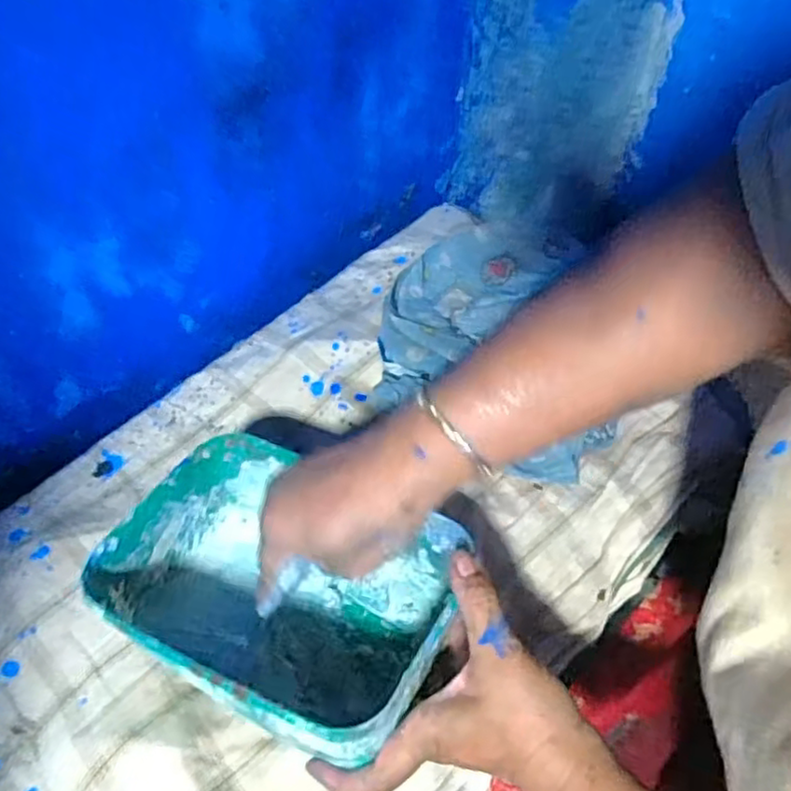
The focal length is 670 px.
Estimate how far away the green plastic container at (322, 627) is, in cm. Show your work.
Edge pixels: (121, 521), (429, 674)
Actual size: about 21.6 cm
Size in the image = sqrt((429 - 121)^2 + (674 - 521)^2) = 344 px
Depth = focal length * actual size / size in the image = 670 * 21.6 / 344 = 42.1 cm
